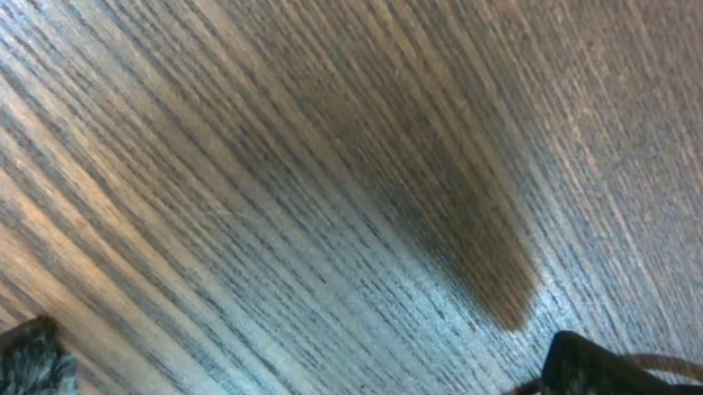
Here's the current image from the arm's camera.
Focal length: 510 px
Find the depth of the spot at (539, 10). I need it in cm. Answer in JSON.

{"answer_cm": 7.6}

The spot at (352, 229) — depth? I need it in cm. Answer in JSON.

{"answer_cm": 9.0}

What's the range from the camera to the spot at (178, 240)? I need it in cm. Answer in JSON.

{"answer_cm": 8.6}

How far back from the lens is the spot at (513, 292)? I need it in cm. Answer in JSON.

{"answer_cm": 10.2}

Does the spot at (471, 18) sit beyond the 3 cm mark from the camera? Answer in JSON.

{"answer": true}

